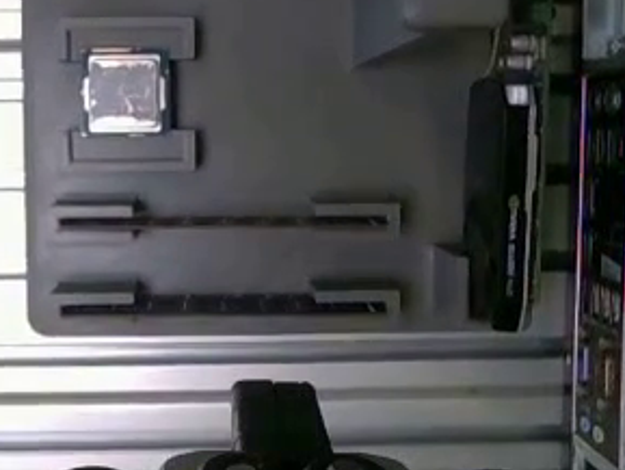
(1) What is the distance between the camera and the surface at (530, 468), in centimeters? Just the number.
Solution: 40.7
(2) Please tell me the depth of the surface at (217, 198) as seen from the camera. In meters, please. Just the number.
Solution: 0.365
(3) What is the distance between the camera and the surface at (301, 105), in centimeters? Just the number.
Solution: 36.5
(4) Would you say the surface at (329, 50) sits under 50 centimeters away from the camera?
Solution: yes
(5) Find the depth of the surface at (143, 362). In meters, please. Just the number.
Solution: 0.378
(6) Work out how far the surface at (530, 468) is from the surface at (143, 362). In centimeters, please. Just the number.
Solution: 18.2
